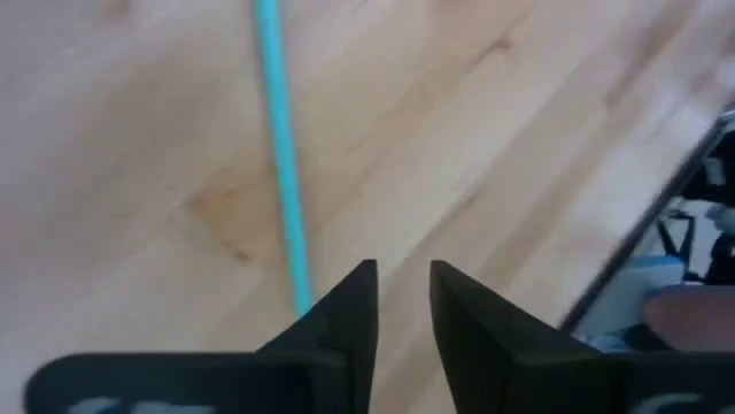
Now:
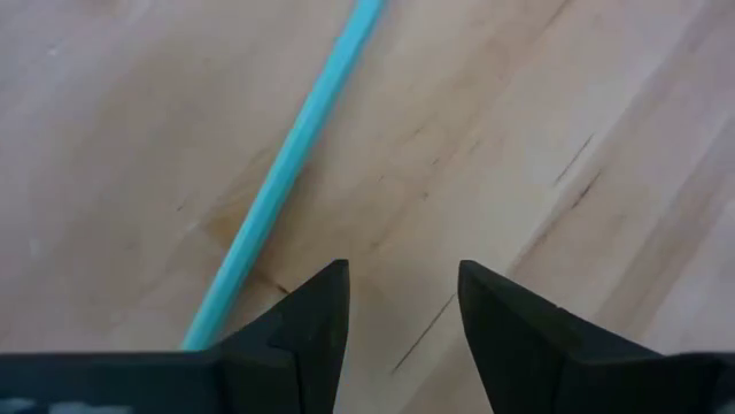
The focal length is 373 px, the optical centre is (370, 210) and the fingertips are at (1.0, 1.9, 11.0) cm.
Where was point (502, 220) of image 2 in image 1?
[413, 213]
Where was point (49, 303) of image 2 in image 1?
[50, 262]
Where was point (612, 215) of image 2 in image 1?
[493, 212]
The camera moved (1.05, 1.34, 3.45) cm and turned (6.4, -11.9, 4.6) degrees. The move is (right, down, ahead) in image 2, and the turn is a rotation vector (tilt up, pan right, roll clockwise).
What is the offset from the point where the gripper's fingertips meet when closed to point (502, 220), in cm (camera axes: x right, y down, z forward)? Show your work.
Match in image 1: (413, 213)
Lens distortion: small
Without the rotation = (413, 213) rotated by (-6.4, 11.9, -4.6) degrees = (497, 249)
Disparity in y = 249 − 220 = 29 px
Pixels from centre = 249 − 210 = 39 px
Depth = (focal length × move down − pixels from centre × move ahead) / disparity = (373 × 1.34 − 39 × 3.45) / 29 = (499.82 − 134.55) / 29 = 365.27 / 29 = 12.6 cm
Right of the camera = (x − centre x) × depth / focal length = (502 − 370) × 12.6 / 373 = 4.5 cm
Down from the camera = (y − centre y) × depth / focal length = (220 − 210) × 12.6 / 373 = 0.3 cm
From the fingertips = (right, down, depth) − fingertips = (4.5, 0.3, 12.6) − (1.0, 1.9, 11.0) = (3.5, -1.6, 1.6) cm
Would the fingertips close on that exact spot? no
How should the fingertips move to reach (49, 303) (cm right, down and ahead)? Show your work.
Match in image 1: (50, 262)
Lens distortion: small
Without the rotation = (50, 262) rotated by (-6.4, 11.9, -4.6) degrees = (166, 315)
Disparity in x = 166 − 49 = 117 px
Pixels from centre = 166 − 370 = -204 px
Depth = (focal length × move right − pixels from centre × move ahead) / disparity = (373 × 1.05 − (-204) × 3.45) / 117 = (391.65 − (-703.8)) / 117 = 1095.45 / 117 = 9.4 cm
Right of the camera = (x − centre x) × depth / focal length = (49 − 370) × 9.4 / 373 = -8.1 cm
Down from the camera = (y − centre y) × depth / focal length = (303 − 210) × 9.4 / 373 = 2.3 cm
From the fingertips = (right, down, depth) − fingertips = (-8.1, 2.3, 9.4) − (1.0, 1.9, 11.0) = (-9.1, 0.4, -1.6) cm
Would the fingertips close on that exact spot? no
